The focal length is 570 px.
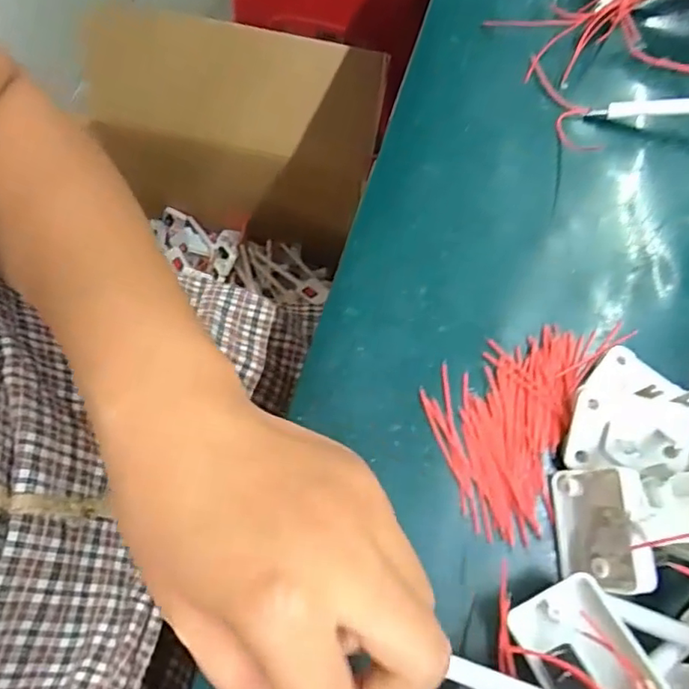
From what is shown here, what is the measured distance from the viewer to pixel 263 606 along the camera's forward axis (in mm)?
162

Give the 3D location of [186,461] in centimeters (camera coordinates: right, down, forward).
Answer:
(-5.1, 3.8, 18.5)

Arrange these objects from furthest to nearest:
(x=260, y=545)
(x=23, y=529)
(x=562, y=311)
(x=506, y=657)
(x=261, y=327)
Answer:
(x=261, y=327) > (x=562, y=311) > (x=23, y=529) > (x=506, y=657) > (x=260, y=545)

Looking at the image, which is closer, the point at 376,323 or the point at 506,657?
the point at 506,657

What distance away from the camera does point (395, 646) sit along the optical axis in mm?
180

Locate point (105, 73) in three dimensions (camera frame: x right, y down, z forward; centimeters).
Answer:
(-29.7, -33.8, 69.5)

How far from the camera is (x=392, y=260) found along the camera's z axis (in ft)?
0.990

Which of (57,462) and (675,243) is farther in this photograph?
(675,243)

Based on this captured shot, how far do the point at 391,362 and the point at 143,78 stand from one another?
60.6 centimetres

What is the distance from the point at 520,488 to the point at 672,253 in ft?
0.498

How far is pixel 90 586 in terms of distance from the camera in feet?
0.935

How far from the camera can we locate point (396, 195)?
1.037 feet

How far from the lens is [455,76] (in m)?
0.344

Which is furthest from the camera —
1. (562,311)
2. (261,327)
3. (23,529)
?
(261,327)

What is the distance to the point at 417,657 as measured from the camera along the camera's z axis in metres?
0.181

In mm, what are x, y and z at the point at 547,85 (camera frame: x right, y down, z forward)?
(121, -155, 341)

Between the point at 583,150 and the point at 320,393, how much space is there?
20.0 centimetres

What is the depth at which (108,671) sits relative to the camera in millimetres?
294

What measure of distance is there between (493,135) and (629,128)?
79 mm

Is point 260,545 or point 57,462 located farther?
point 57,462

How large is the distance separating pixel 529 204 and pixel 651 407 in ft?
0.411

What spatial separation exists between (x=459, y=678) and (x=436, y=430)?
10.0 centimetres

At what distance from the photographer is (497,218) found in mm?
311
